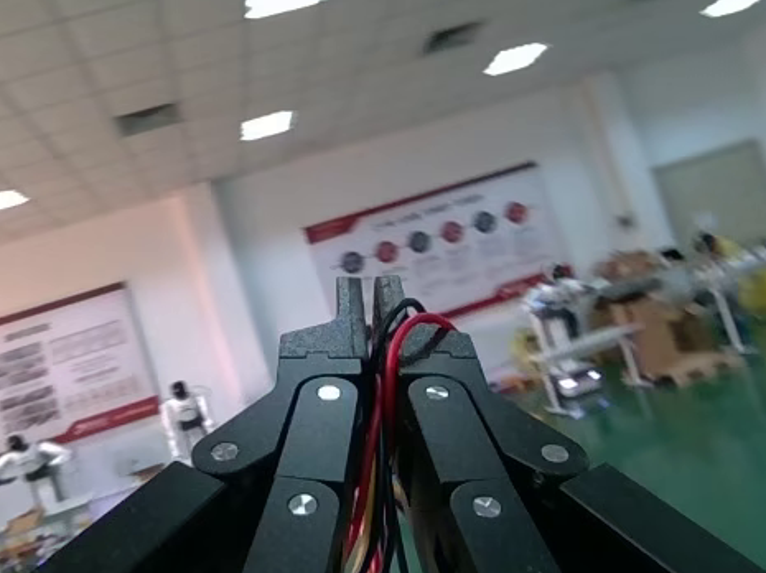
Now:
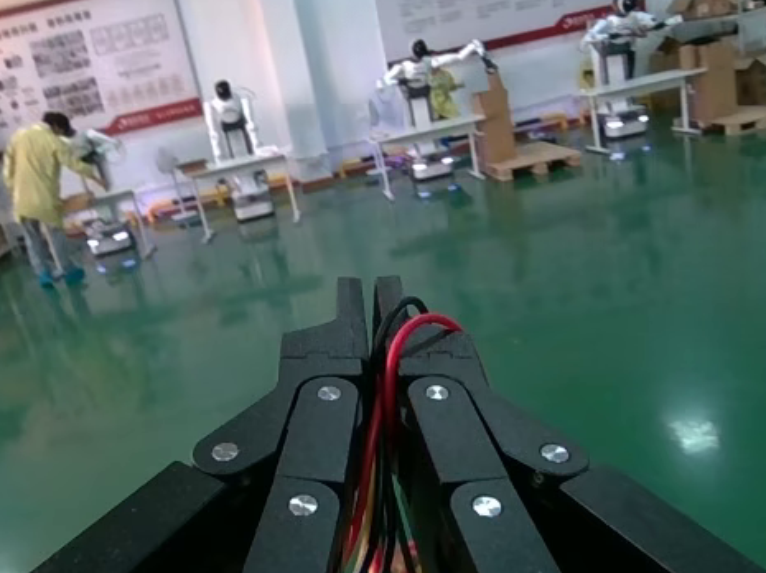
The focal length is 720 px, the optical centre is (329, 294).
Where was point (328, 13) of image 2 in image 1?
[279, 305]
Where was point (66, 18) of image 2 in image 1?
[25, 332]
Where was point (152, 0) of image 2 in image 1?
[109, 308]
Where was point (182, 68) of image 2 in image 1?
[139, 369]
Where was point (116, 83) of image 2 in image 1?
[73, 389]
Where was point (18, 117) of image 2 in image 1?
out of view
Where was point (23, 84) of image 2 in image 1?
out of view
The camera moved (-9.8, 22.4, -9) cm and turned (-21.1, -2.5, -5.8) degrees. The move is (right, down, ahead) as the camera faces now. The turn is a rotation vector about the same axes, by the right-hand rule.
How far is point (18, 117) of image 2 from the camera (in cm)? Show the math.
In image 1: out of view, so can't triangulate
Estimated depth ≈ 1002.0 cm
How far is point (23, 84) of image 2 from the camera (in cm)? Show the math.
In image 1: out of view, so can't triangulate
Estimated depth ≈ 990.0 cm
